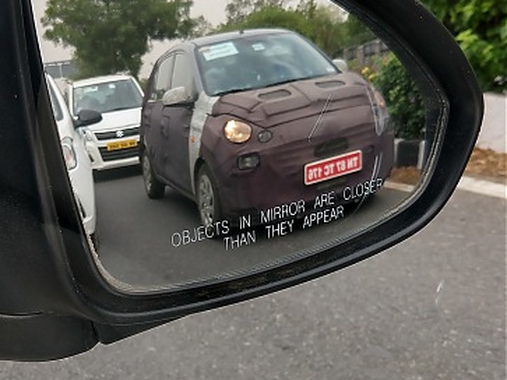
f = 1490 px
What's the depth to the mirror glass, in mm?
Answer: around 605 mm
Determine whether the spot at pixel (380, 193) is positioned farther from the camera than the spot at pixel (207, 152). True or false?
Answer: true
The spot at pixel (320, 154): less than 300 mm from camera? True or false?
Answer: false
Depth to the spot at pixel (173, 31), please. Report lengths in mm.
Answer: around 595 mm
